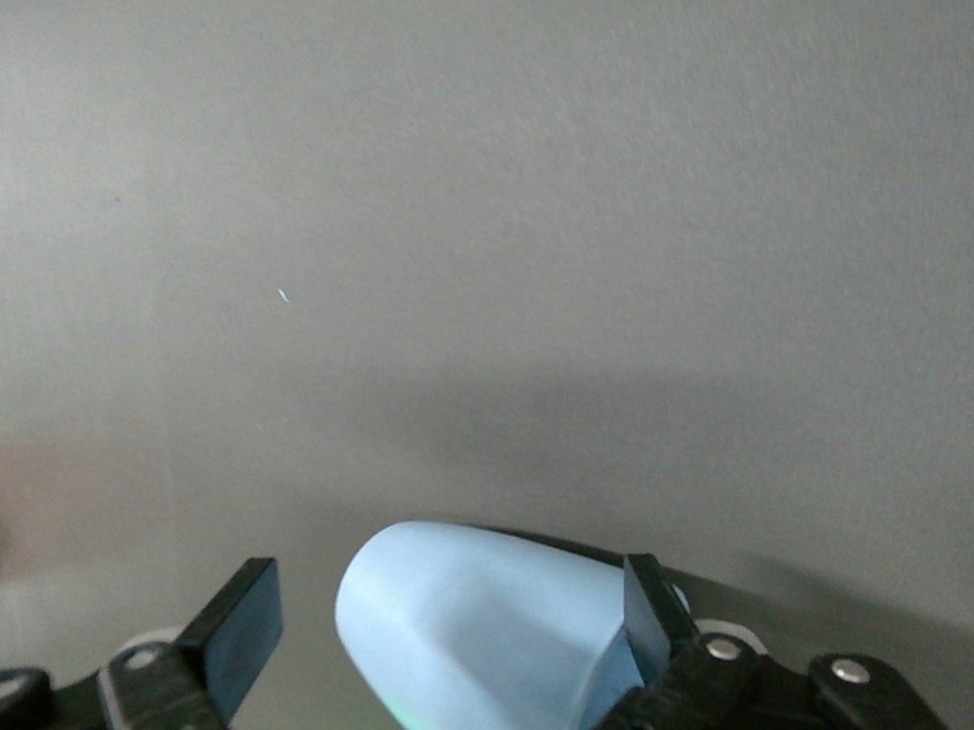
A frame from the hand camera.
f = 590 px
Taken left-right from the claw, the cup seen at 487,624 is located 0.9 cm to the right.
